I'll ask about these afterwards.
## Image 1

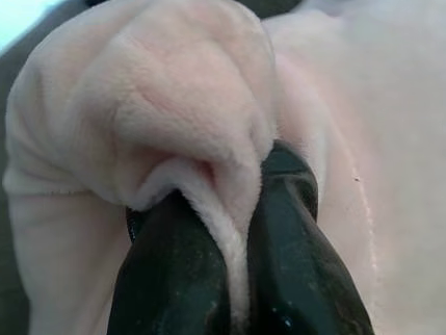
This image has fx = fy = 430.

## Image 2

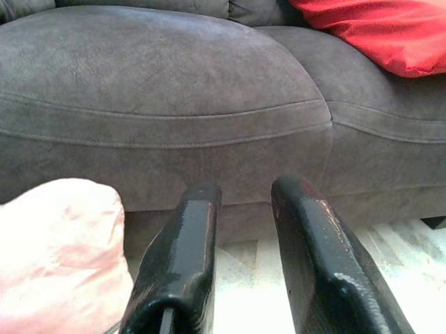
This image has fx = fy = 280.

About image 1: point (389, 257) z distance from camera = 4 inches.
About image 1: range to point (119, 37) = 3 inches.
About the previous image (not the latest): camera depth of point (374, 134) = 5 inches.
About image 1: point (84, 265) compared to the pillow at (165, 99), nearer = The pillow at (165, 99).
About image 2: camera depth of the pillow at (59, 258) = 13 inches.
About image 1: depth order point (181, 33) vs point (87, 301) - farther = Point (87, 301).
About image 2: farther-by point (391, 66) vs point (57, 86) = 6 inches.
